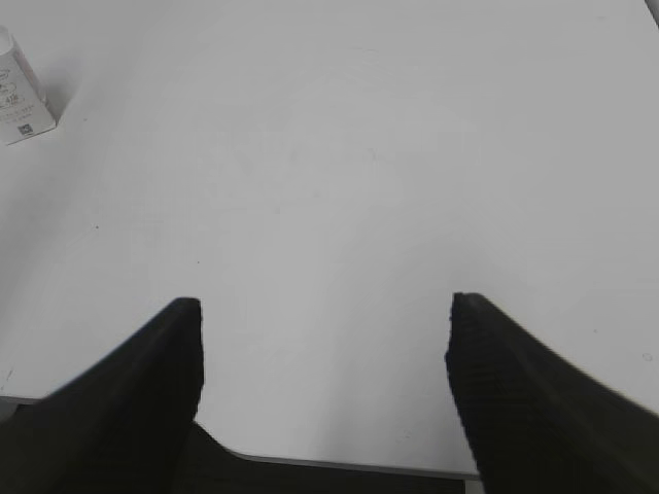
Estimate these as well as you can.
Q1. What's the depth of the point at [135, 289] in this frame?
1. 0.72 meters
2. 0.41 meters
3. 2.25 meters
4. 1.27 meters
A1. 2

Q2. Looking at this photo, is the point at [212, 61] farther from the camera than the point at [597, 258]?
1. No
2. Yes
A2. 2

Q3. Work out how far the point at [110, 27] is from the camera's viewpoint.
1. 0.89 meters
2. 0.32 meters
3. 0.63 meters
4. 0.45 meters
A3. 3

Q4. Work out how far the point at [82, 238] is from the camera's viewpoint.
1. 0.28 meters
2. 1.08 meters
3. 0.69 meters
4. 0.44 meters
A4. 4

Q5. Depth reading at the point at [168, 90]?
1. 0.55 meters
2. 0.15 meters
3. 0.23 meters
4. 0.36 meters
A5. 1

Q6. Distance of the point at [132, 291] from the lens?
1. 0.05 meters
2. 0.41 meters
3. 0.20 meters
4. 0.10 meters
A6. 2

Q7. Checking: how far is the point at [110, 27] from the point at [212, 61]?
1. 0.37 meters
2. 0.16 meters
3. 0.56 meters
4. 0.24 meters
A7. 2

Q8. Say how far the point at [82, 238] is from the point at [597, 258].
1. 0.26 meters
2. 0.43 meters
A8. 2

